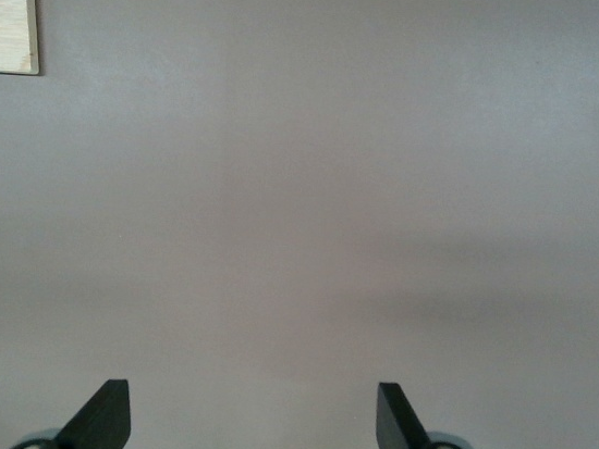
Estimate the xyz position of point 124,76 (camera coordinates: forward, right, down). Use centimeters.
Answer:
(52.8, -22.1, -18.7)

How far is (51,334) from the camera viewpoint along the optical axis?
1.952ft

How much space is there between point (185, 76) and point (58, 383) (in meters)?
0.486

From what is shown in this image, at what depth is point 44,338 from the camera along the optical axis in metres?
0.596

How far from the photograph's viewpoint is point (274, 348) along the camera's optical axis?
0.602 meters

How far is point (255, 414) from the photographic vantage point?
62.3 centimetres

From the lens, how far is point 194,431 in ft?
2.062

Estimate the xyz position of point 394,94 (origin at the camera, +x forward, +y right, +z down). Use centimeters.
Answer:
(53.7, 11.9, -16.4)

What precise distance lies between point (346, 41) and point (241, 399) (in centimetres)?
51.6

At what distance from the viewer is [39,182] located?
552mm

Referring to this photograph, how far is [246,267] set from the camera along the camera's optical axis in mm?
578

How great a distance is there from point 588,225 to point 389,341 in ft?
1.014

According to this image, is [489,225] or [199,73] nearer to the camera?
[199,73]

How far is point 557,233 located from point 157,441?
0.656m

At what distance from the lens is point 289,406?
0.621 metres

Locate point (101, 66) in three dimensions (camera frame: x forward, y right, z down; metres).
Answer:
(0.526, -0.249, -0.199)

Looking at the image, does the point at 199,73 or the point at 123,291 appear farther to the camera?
the point at 123,291

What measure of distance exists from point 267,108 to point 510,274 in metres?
0.398

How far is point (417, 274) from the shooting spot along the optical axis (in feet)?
1.912

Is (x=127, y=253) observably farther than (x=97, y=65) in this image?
Yes

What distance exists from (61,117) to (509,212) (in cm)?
60.0
